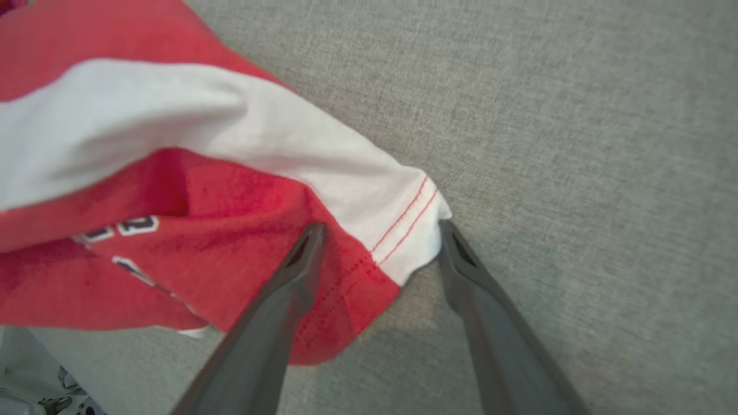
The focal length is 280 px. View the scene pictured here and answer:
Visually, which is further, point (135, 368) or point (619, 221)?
point (135, 368)

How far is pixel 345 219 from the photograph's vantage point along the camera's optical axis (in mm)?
100

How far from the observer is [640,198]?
7.6cm

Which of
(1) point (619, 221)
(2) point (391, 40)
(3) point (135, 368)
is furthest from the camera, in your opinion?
(3) point (135, 368)

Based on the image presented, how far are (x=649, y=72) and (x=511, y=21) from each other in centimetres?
4.3

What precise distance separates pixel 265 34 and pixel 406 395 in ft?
0.493

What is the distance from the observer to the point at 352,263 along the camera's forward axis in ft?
0.322

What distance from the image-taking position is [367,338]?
0.097 metres

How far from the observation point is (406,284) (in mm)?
94

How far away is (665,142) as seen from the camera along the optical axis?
76 mm

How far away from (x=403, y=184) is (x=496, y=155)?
1.19 inches

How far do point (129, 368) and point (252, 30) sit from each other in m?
0.170

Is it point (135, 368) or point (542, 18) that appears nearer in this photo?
point (542, 18)

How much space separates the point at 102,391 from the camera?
139 millimetres

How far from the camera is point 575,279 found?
0.079 meters

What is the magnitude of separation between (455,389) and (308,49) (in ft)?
0.436

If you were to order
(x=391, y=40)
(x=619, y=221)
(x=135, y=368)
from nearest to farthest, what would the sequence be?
(x=619, y=221), (x=391, y=40), (x=135, y=368)

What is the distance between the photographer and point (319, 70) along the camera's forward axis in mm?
109

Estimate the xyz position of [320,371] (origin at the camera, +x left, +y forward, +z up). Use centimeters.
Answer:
(1.7, 10.2, -6.0)

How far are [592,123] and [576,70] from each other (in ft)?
0.057

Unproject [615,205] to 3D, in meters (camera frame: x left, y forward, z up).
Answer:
(-0.070, 0.078, 0.000)

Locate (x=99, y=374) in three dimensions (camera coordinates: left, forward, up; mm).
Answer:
(140, 140, -88)

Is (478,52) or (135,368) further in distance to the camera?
(135,368)
